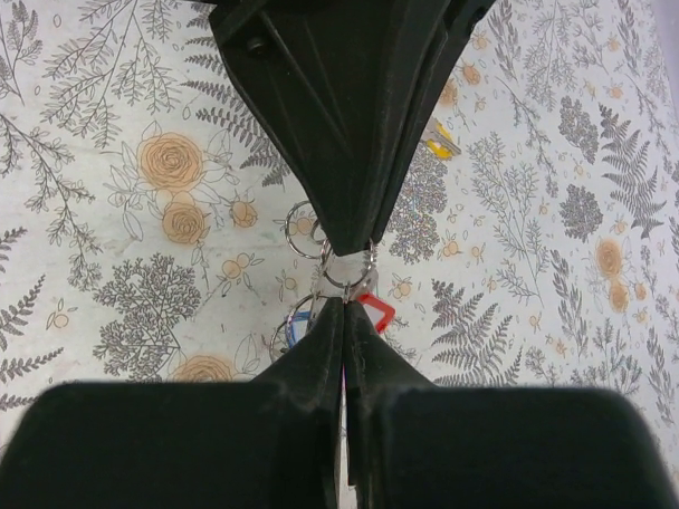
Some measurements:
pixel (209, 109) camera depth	30 centimetres
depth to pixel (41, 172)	26 centimetres
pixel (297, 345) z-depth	10 centimetres
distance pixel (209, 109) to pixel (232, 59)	18 centimetres
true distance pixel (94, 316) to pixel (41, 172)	9 centimetres
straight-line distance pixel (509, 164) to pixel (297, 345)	36 centimetres
